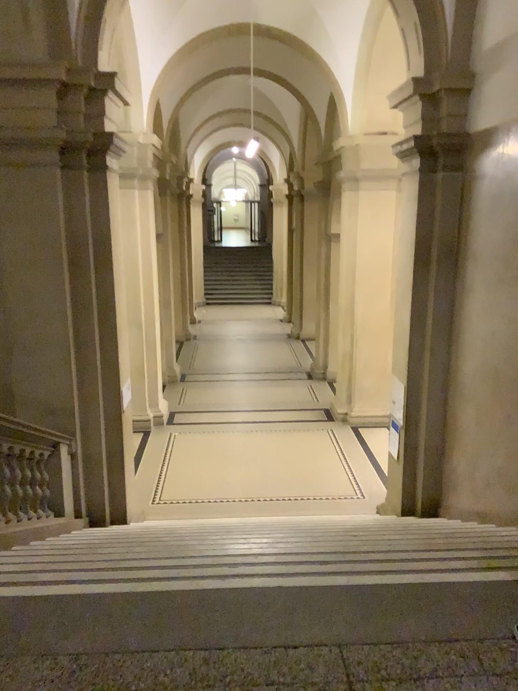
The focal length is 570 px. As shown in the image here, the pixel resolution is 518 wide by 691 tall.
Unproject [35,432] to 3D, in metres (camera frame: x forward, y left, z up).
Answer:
(4.22, 1.65, -0.69)

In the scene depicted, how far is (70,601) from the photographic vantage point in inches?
77.1

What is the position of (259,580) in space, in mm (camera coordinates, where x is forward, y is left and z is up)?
(2055, -4, -874)

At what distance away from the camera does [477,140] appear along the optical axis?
15.6ft

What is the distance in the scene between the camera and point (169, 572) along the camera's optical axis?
210 centimetres

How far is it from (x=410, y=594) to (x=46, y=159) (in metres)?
4.40

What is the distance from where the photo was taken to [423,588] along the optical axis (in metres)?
2.00

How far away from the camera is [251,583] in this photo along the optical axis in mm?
2039

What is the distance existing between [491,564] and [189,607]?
1249 mm

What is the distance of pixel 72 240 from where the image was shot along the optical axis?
4.97 m

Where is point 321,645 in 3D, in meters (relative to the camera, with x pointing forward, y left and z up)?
(1.75, -0.19, -0.94)

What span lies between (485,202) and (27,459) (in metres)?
4.12

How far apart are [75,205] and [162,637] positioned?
159 inches

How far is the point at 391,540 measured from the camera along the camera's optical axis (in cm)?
300

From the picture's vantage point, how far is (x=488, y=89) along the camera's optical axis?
453 centimetres

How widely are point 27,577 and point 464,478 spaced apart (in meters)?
3.88

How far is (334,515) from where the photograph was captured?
5.00 meters
